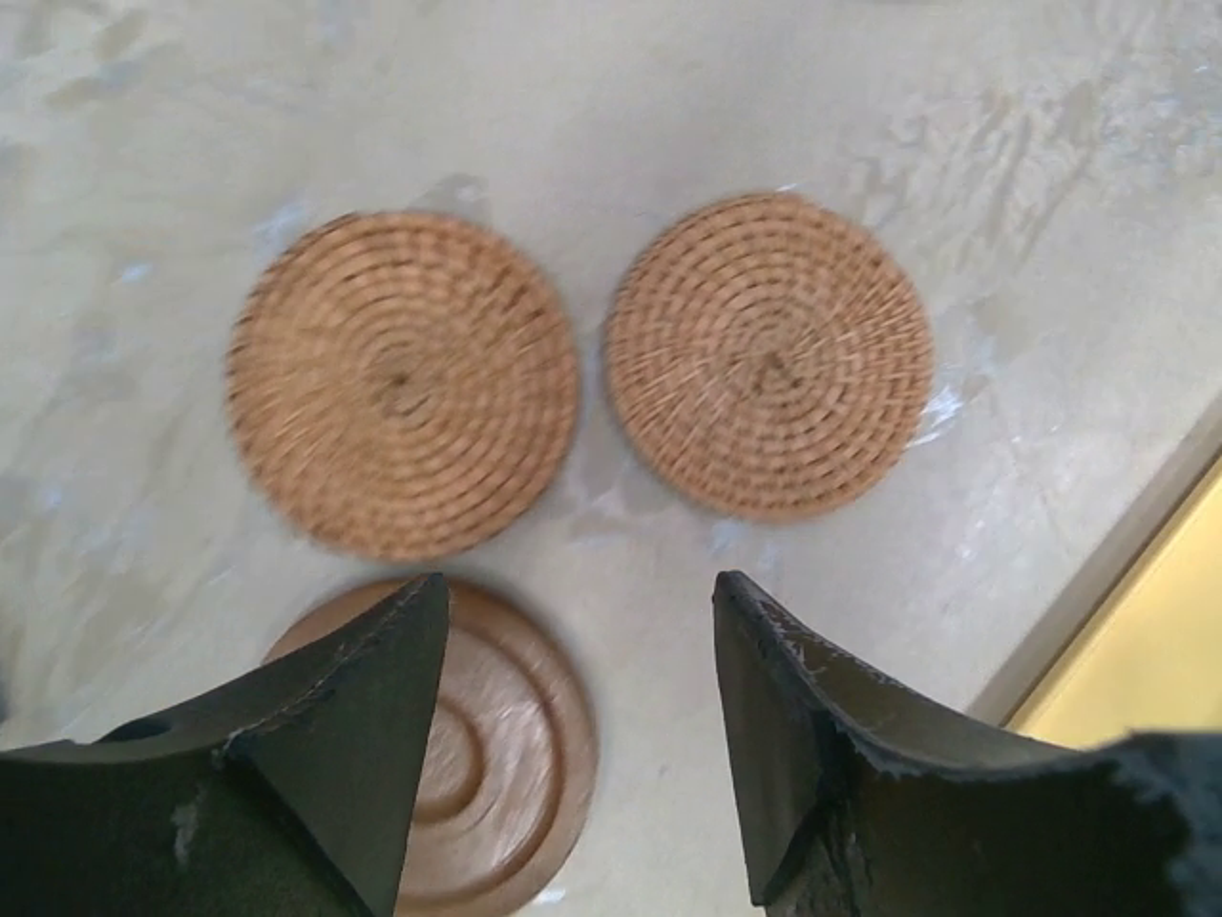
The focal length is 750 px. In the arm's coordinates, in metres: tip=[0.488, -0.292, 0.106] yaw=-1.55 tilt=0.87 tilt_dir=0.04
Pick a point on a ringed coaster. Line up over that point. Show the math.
Ringed coaster: at (516, 747)
Spot straight below the gripper: (599, 554)
Gap right in the picture ≈ -0.026 m
Gap up in the picture ≈ -0.059 m
Picture right, in the arm's axes = (cos(yaw), sin(yaw)) = (cos(-1.55), sin(-1.55)) = (0.021, -1.000)
Picture up, in the arm's axes = (-sin(yaw), cos(yaw)) = (1.000, 0.021)
Move = gap right · picture right + gap up · picture up = -0.026 · (0.021, -1.000) + (-0.059) · (1.000, 0.021) = (-0.060, 0.025) m
Target = tip + move = (0.488, -0.292) + (-0.060, 0.025) = (0.428, -0.267) m
Length of the move = √((-0.060)² + 0.025²) = 0.065 m
Lined up before moving (within 0.02 m)? 0.065 ≥ 0.02, so no
